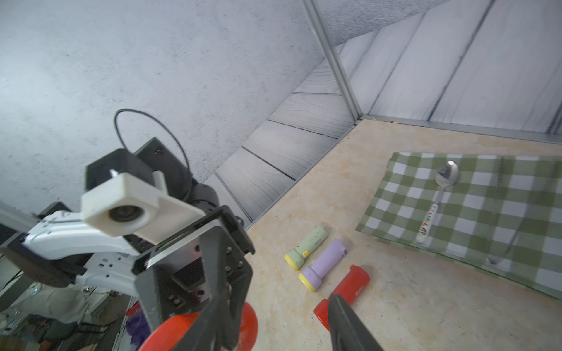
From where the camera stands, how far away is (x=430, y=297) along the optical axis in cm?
31.2

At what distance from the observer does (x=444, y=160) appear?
40.7 centimetres

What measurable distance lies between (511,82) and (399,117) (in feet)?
0.86

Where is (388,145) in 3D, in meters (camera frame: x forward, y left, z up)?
(0.558, -0.315, 0.108)

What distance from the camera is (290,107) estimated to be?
2.270 feet

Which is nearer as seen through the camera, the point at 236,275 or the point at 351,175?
the point at 236,275

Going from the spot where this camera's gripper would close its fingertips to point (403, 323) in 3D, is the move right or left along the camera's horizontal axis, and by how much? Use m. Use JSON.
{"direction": "right", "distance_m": 0.200}

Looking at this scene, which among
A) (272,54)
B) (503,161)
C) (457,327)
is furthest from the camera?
(272,54)

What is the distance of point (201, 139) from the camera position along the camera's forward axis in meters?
0.63

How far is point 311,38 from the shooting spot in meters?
0.64

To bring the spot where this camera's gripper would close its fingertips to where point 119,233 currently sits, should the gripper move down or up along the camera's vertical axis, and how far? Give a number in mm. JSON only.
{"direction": "up", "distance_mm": 21}

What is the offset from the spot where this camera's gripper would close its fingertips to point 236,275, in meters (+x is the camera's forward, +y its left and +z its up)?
(0.082, 0.038, -0.024)

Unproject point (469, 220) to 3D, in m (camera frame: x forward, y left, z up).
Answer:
(0.333, -0.326, -0.052)

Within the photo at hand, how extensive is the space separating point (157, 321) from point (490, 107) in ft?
2.10

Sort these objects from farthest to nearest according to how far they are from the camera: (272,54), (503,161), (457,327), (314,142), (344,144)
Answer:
(314,142), (344,144), (272,54), (503,161), (457,327)

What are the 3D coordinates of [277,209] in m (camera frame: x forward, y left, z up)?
(0.681, -0.002, -0.073)

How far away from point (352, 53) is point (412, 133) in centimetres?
30.2

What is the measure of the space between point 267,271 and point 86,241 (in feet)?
1.26

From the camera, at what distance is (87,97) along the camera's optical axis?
0.50 meters

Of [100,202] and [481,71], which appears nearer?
[100,202]

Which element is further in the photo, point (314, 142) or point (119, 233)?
point (314, 142)

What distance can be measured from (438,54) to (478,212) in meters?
0.33

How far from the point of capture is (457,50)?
15.63 inches

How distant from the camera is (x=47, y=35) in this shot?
1.460 feet

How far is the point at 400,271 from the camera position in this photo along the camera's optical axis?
0.36m

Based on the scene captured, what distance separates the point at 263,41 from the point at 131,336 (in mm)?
1064

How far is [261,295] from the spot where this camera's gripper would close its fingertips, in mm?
461
